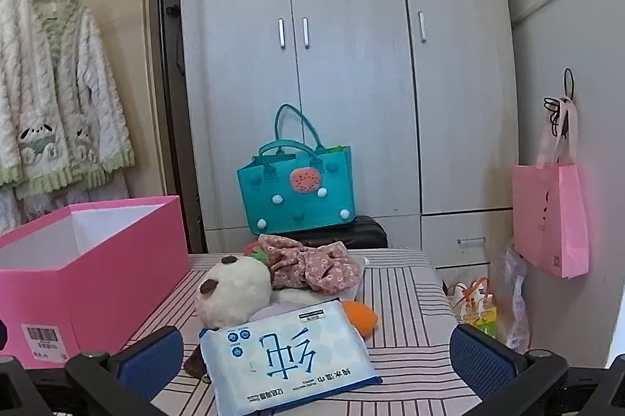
Q1. Estimate the distance from the camera to the plush dog located at (x=236, y=290). Report lengths in centimetres. Just the number.
A1. 39.0

Q2. Need to know how long the wipes pack located at (x=287, y=360) is before moving on. Report lengths in centimetres. Just the number.
A2. 12.8

Q3. Which is farther from the spot the photo was taken from, the pink paper bag located at (x=550, y=220) or the orange toy located at (x=359, y=318)?
A3. pink paper bag

Q4. How far is the wipes pack located at (x=287, y=360) from me, looking through this camera (centimetres)? Just the number.
A4. 31.3

